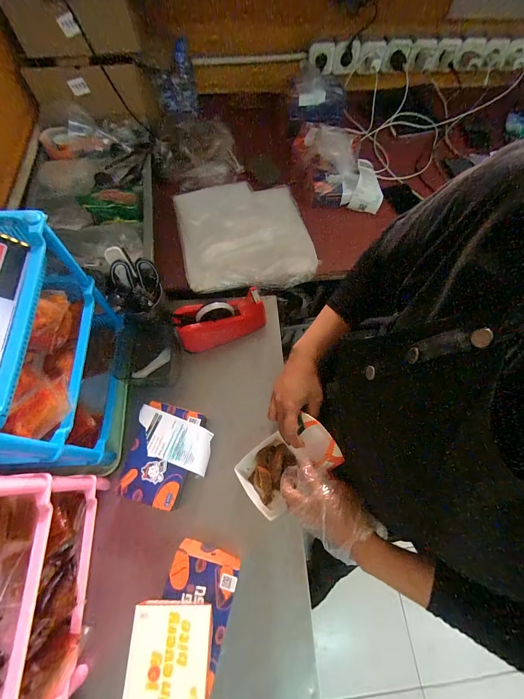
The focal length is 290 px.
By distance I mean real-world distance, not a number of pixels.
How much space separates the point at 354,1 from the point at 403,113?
322 mm

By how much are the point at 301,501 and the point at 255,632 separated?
1.032ft

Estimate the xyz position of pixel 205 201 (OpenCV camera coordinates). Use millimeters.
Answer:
(-150, -391, 772)

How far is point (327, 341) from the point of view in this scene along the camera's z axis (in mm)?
472

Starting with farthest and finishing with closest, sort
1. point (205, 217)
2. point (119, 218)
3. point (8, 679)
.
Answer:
1. point (205, 217)
2. point (119, 218)
3. point (8, 679)

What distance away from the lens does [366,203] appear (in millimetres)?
780

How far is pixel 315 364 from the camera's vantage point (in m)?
0.478

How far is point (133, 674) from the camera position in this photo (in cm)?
38.8

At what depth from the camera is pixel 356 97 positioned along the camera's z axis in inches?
37.50

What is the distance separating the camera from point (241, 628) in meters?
0.541

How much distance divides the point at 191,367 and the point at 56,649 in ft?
1.601

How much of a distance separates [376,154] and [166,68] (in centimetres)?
63.8

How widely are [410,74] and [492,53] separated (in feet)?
0.820

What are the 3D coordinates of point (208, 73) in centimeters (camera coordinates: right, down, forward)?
(-16.1, -83.7, 88.8)

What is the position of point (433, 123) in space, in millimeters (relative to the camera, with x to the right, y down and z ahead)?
(557, -735, 954)

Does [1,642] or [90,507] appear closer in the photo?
[1,642]

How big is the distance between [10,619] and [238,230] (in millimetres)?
800

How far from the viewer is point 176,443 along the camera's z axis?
55.5cm

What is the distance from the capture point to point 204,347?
2.210ft

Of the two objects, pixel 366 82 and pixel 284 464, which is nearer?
pixel 284 464

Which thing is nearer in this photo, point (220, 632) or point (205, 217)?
point (220, 632)

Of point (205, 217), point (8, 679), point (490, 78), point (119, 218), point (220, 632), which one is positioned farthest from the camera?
point (490, 78)

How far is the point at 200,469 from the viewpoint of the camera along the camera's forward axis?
0.543 meters
